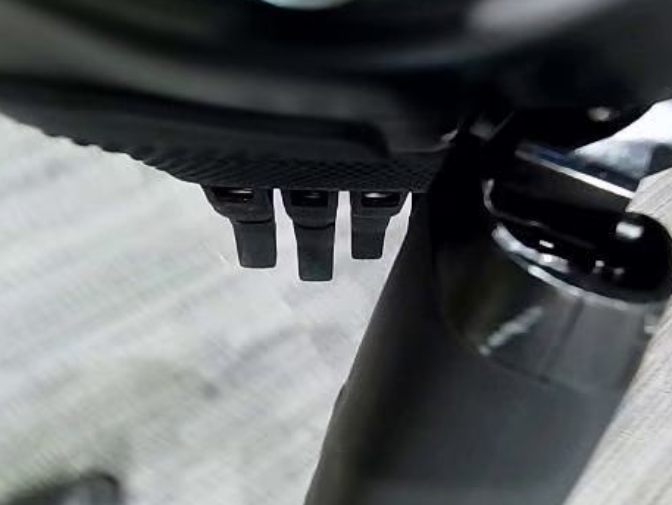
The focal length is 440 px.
Distance from camera to the surface at 9,358: does it exceed 70 centimetres? (yes/no)
no
Which sits in front relative to the camera, the surface at 87,128 or the surface at 86,236?
the surface at 87,128
Is the surface at 255,231 nearer the camera than the surface at 444,290 is? (yes/no)
no
